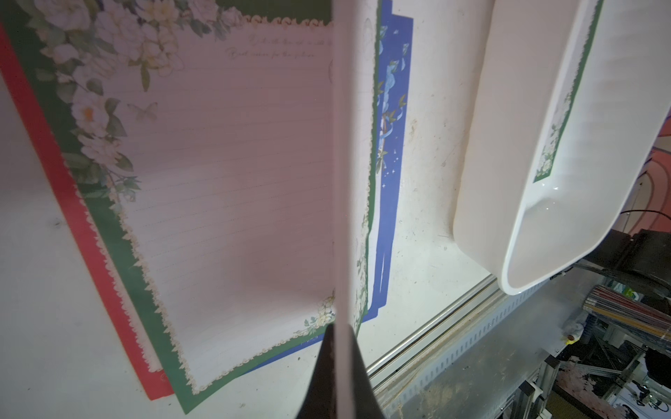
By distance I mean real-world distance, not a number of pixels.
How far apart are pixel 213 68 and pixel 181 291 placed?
0.130 metres

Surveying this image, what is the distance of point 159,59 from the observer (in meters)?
0.114

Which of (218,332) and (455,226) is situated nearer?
(218,332)

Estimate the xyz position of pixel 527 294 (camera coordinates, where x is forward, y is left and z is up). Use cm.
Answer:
(43.8, -35.7, -15.6)

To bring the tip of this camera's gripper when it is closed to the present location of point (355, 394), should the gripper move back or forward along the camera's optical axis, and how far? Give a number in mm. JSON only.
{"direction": "back", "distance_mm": 34}

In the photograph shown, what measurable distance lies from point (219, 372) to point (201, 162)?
0.162 meters

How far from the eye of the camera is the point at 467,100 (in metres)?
0.215

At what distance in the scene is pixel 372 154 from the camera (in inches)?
7.34

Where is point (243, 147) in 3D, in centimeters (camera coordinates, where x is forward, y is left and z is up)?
(14.3, 5.7, 3.3)

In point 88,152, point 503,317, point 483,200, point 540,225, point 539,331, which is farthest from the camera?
point 539,331

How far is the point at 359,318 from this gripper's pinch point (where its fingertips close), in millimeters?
163

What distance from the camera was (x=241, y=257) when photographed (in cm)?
16.6

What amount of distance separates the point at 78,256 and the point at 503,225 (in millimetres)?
290

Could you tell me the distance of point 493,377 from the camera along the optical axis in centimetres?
50.9

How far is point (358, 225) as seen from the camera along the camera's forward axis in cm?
20.0

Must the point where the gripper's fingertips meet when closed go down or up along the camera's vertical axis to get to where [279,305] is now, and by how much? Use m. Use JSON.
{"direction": "down", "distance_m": 0.027}

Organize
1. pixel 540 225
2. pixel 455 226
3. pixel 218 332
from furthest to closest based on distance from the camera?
pixel 540 225
pixel 455 226
pixel 218 332

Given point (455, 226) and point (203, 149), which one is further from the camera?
point (455, 226)

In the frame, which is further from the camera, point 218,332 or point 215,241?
point 218,332

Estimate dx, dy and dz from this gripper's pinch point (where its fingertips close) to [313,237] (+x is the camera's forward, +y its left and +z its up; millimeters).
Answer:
(92, 19, 27)

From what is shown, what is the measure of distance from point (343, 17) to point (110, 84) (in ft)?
0.415

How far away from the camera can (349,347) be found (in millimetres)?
78

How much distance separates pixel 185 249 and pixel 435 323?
318mm

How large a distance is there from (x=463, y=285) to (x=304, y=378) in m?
0.236

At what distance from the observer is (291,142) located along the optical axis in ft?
0.508

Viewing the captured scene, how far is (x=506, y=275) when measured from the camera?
205mm

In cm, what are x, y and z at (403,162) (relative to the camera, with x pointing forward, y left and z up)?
(20.6, -5.9, 3.6)
